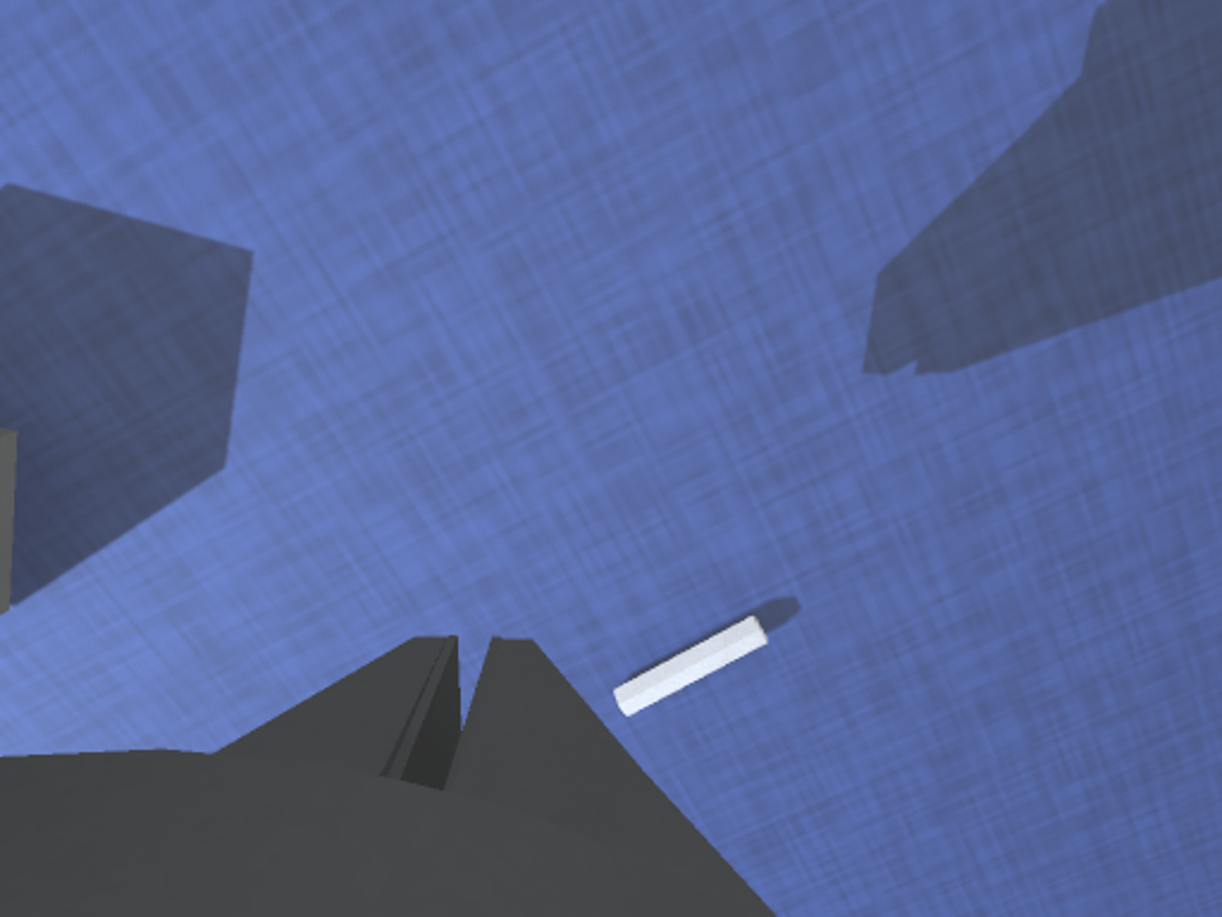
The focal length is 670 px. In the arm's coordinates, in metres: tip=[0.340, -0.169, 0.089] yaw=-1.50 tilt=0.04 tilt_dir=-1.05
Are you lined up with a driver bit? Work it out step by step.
Driver bit: at (690, 665)
Going straight down, the gripper lands at: (516, 538)
Error right in the picture ~ 0.038 m
Error up in the picture ~ -0.027 m
Picture right, in the arm's axes = (cos(yaw), sin(yaw)) = (cos(-1.50), sin(-1.50)) = (0.071, -0.997)
Picture up, in the arm's axes = (-sin(yaw), cos(yaw)) = (0.997, 0.071)
Move = error right * picture right + error up * picture up = 0.038 * (0.071, -0.997) + (-0.027) * (0.997, 0.071) = (-0.024, -0.040) m
Target = tip + move = (0.340, -0.169) + (-0.024, -0.040) = (0.316, -0.209) m
Distance to move = sqrt((-0.024)**2 + (-0.040)**2) = 0.047 m
Lined up (within 0.02 m)? 0.047 >= 0.02, so no
